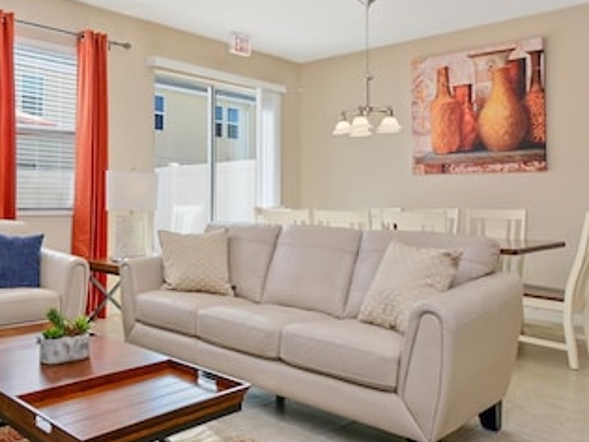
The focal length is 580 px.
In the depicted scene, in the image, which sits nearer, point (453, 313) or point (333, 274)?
point (453, 313)

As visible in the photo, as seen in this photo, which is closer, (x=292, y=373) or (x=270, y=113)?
(x=292, y=373)

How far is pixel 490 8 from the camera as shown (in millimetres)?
5362

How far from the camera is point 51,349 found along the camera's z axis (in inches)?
82.9

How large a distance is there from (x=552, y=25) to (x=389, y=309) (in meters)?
3.85

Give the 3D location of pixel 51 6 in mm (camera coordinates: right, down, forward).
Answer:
(-2022, -1793, 4413)

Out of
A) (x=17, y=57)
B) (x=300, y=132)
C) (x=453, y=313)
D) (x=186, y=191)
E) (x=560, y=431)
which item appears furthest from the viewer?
(x=300, y=132)

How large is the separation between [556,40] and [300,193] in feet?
10.1

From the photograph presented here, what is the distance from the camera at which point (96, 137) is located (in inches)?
183

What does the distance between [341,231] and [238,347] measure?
935 mm

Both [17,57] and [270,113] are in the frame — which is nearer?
[17,57]

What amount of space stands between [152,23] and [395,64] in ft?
8.72

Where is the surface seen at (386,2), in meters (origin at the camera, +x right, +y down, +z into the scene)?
(0.75, -1.86, 5.05)

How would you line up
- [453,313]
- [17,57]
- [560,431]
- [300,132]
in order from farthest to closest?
1. [300,132]
2. [17,57]
3. [560,431]
4. [453,313]

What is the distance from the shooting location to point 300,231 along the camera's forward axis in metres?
3.61

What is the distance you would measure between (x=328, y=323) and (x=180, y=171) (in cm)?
338

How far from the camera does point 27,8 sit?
4.24m

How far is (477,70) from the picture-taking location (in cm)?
586

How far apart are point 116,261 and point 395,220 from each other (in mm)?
2130

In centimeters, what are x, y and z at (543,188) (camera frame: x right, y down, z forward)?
(212, -31, 564)

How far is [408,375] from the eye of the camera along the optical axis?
95.0 inches

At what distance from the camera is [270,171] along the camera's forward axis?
695cm

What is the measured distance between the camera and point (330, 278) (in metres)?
3.33
